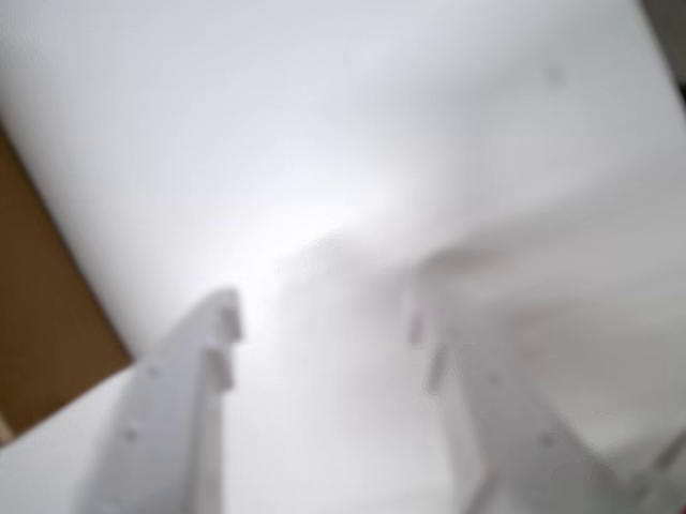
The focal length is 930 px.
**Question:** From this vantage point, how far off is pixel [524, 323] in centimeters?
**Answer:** 14.0

